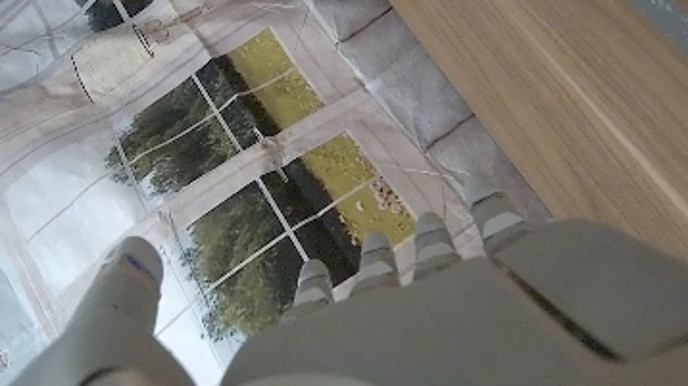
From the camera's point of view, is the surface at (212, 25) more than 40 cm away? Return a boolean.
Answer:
true
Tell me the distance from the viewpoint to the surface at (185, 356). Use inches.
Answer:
17.5
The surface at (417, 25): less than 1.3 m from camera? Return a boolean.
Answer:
true
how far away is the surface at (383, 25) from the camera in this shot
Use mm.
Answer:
593
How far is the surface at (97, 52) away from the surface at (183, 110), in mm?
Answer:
198
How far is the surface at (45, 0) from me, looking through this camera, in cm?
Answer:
69.6
